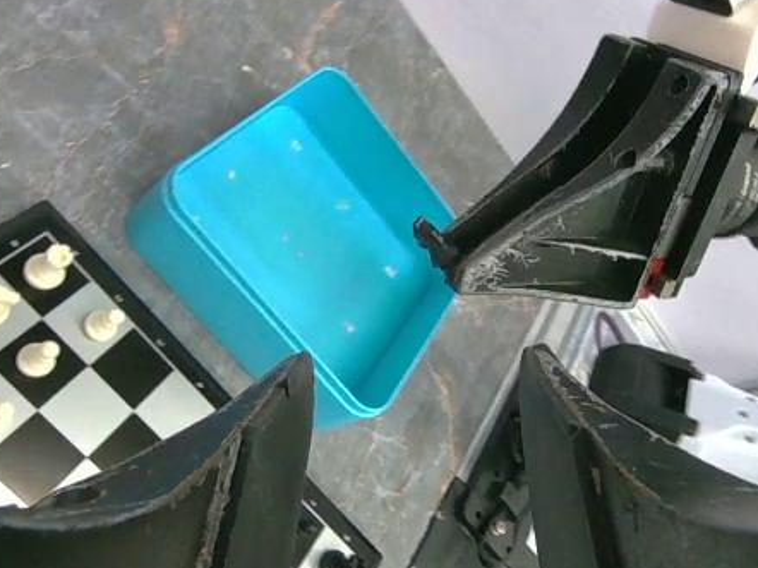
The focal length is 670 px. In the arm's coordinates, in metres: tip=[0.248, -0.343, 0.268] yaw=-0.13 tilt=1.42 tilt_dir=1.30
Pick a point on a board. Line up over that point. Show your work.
Board: at (117, 393)
Spot straight below the gripper: (61, 515)
Gap right in the image ≈ 0.009 m
Gap up in the image ≈ 0.058 m
Image right, in the arm's axes = (cos(yaw), sin(yaw)) = (cos(-0.13), sin(-0.13)) = (0.992, -0.130)
Image up, in the arm's axes = (-sin(yaw), cos(yaw)) = (0.130, 0.992)
Move = gap right × image right + gap up × image up = 0.009 × (0.992, -0.130) + 0.058 × (0.130, 0.992) = (0.016, 0.056) m
Target = tip + move = (0.248, -0.343) + (0.016, 0.056) = (0.264, -0.287) m
Distance to move = √(0.016² + 0.056²) = 0.058 m
Already lined up (within 0.02 m)? 0.058 ≥ 0.02, so no
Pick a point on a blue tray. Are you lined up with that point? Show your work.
Blue tray: at (278, 230)
Spot straight below the gripper: (61, 515)
Gap right in the image ≈ 0.093 m
Gap up in the image ≈ 0.196 m
Image right, in the arm's axes = (cos(yaw), sin(yaw)) = (cos(-0.13), sin(-0.13)) = (0.992, -0.130)
Image up, in the arm's axes = (-sin(yaw), cos(yaw)) = (0.130, 0.992)
Move = gap right × image right + gap up × image up = 0.093 × (0.992, -0.130) + 0.196 × (0.130, 0.992) = (0.118, 0.182) m
Target = tip + move = (0.248, -0.343) + (0.118, 0.182) = (0.366, -0.161) m
Distance to move = √(0.118² + 0.182²) = 0.217 m
Lined up (within 0.02 m)? 0.217 ≥ 0.02, so no
